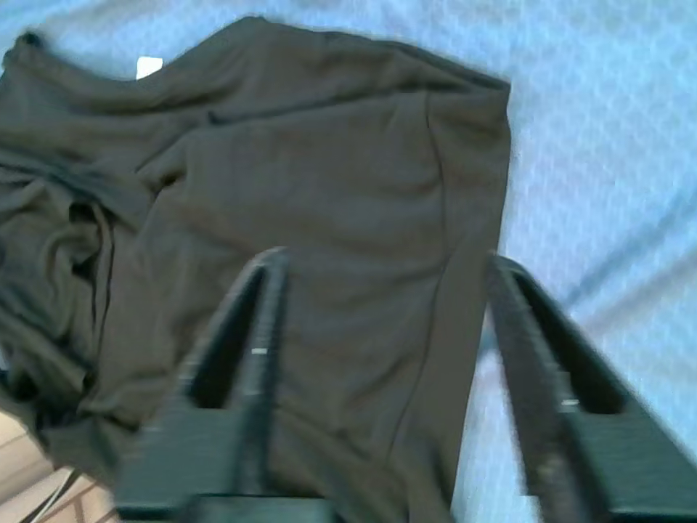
Out of the spot at (345,121) and the sheet @ (645,146), the one further from the camera is the spot at (345,121).
As the crow flies, the sheet @ (645,146) to the spot at (587,151) is 22 mm.
The spot at (449,117) and the spot at (48,128) are 277 mm apart.
